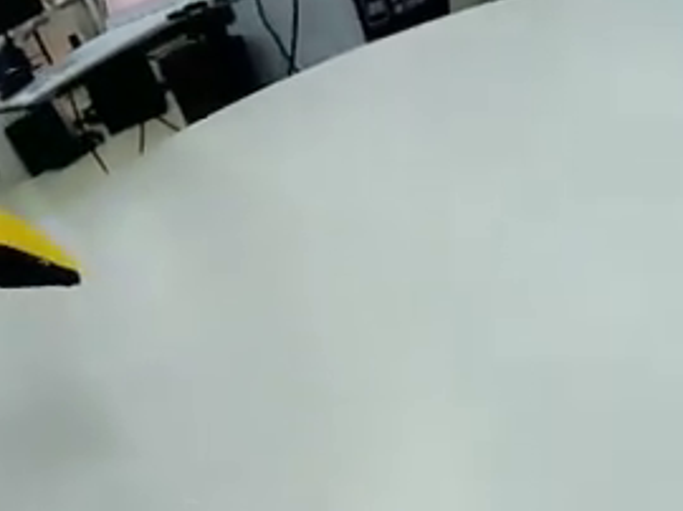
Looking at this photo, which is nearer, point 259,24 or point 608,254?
point 608,254

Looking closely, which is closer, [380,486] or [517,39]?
[380,486]

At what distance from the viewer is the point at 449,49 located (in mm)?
556

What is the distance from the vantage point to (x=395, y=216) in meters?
0.291

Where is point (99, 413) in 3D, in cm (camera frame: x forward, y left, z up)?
(21.5, 10.8, -6.9)

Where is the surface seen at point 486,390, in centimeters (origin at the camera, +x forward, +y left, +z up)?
(18.2, -5.3, -4.6)

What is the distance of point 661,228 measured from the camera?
0.237 meters

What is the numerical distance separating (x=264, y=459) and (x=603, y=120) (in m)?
0.325

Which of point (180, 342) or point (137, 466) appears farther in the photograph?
point (180, 342)

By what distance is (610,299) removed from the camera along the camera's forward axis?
205 millimetres

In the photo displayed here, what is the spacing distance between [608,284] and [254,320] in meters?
0.161

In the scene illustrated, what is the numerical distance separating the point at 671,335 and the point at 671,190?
118 millimetres

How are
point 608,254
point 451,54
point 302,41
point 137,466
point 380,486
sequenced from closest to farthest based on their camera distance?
1. point 380,486
2. point 137,466
3. point 608,254
4. point 451,54
5. point 302,41

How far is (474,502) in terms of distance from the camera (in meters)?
0.148

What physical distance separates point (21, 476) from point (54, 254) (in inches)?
4.15

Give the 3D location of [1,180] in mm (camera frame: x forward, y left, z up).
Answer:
(3730, 2699, 748)

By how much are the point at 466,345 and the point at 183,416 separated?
11.7cm

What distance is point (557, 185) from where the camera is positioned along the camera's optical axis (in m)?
0.283

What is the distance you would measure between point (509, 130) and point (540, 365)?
0.214m

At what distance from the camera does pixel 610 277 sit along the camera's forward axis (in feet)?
0.711

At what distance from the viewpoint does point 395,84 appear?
0.479m

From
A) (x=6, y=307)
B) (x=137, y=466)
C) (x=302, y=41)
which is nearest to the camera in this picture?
(x=137, y=466)

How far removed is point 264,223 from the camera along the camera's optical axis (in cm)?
31.8
